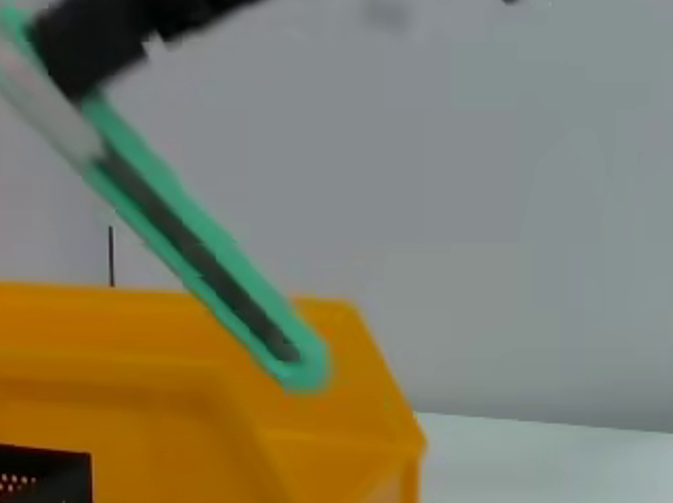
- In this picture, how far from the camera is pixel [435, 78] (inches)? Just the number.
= 33.1
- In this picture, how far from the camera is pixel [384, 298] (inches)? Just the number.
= 34.2
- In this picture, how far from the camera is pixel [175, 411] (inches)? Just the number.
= 16.9
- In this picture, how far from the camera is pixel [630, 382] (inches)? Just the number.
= 32.7
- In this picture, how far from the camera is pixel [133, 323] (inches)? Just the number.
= 22.5
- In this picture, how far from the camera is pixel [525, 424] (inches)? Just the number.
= 31.9
